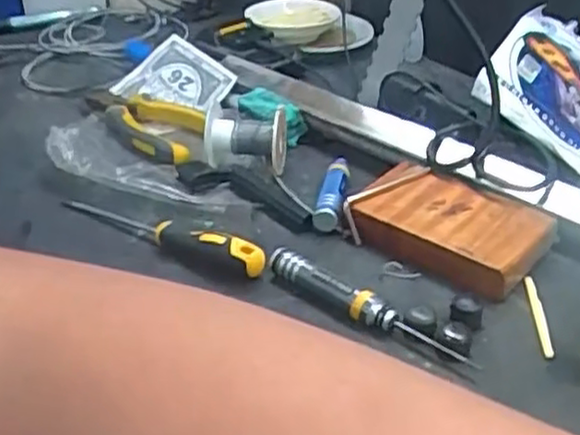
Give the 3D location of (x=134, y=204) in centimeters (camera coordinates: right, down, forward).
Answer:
(-11.4, -1.0, 54.0)

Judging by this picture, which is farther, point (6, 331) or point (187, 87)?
point (187, 87)

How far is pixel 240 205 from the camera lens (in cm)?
53.0

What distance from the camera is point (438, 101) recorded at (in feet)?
2.005

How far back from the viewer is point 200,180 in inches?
21.11

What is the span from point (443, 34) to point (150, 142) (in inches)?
12.18

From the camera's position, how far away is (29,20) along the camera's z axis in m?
0.915

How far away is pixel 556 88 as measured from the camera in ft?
1.784

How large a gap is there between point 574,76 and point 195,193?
0.309 metres

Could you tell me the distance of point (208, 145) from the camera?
22.83 inches

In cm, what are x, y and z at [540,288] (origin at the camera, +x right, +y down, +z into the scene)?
(15.9, 4.5, 45.3)

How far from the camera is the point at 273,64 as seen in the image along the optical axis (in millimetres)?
697

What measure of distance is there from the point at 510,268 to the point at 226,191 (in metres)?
0.215

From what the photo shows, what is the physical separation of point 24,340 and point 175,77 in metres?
0.516

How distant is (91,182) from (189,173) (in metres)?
0.073

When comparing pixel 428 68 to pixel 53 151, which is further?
pixel 428 68

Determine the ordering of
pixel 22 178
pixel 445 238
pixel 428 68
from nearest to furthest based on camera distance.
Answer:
1. pixel 445 238
2. pixel 22 178
3. pixel 428 68

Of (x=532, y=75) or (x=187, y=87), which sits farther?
(x=187, y=87)

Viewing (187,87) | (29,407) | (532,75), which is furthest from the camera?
(187,87)

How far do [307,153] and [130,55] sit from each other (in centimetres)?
25.9

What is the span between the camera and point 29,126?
64.6cm

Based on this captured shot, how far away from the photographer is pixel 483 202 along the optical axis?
0.478 m

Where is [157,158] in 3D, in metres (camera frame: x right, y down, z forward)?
(-0.104, -0.047, 0.580)
